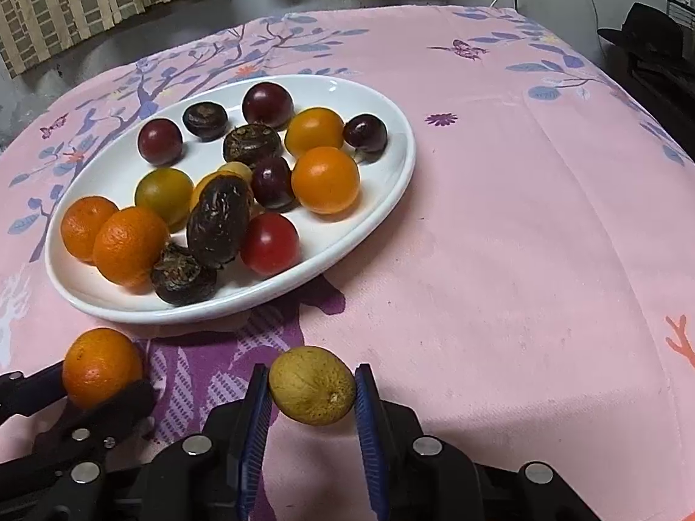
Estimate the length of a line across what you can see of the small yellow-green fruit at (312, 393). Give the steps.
True span ≈ 2.5 cm
Edges: (312, 346), (312, 426)
Span in pixels = 426 − 346 = 80 px
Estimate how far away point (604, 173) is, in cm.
18.9
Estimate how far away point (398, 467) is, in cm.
7.2
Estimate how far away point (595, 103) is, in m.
0.235
